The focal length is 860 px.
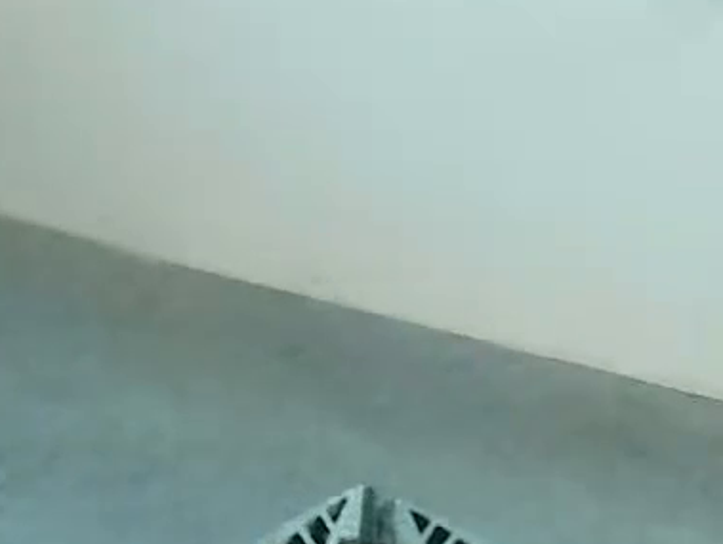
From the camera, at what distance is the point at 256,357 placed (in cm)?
36.5

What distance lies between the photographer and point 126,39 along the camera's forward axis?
18.14 inches

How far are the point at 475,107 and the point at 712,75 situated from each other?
110mm

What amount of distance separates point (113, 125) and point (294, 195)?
0.333 feet

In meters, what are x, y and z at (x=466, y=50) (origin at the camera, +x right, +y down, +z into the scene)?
(0.050, -0.103, 0.411)

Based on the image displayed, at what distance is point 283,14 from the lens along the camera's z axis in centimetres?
43.4

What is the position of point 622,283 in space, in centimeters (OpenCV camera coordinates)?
(12.9, 0.5, 41.6)

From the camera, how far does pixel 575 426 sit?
34.3 cm

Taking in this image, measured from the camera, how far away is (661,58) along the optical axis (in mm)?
378

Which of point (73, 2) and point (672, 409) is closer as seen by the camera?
point (672, 409)

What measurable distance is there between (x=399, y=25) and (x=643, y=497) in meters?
0.241

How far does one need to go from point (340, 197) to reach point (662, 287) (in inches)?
6.65

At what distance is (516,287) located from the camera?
0.432 metres

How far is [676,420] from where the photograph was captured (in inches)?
13.79

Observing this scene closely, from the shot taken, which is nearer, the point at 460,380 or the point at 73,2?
the point at 460,380

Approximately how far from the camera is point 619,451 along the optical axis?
1.095 feet

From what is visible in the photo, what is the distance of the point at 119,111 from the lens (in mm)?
470

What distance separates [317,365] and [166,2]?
0.207 m

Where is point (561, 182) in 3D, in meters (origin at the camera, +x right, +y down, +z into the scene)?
(0.098, -0.044, 0.417)

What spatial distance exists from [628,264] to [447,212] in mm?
94
